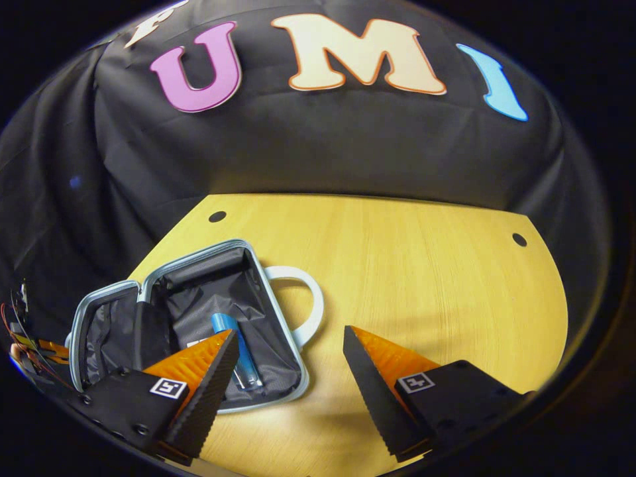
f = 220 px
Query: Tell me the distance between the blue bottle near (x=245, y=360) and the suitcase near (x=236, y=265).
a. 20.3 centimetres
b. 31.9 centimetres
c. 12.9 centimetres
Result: a
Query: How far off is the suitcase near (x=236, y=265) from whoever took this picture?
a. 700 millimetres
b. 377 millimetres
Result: b
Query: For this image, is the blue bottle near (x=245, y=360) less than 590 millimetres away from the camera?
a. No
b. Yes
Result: b
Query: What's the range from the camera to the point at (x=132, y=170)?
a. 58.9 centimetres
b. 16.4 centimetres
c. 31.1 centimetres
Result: a
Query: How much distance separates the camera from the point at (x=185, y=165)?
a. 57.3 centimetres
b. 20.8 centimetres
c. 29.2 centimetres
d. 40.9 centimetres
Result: a
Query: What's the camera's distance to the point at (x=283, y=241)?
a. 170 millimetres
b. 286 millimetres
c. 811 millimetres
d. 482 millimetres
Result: d
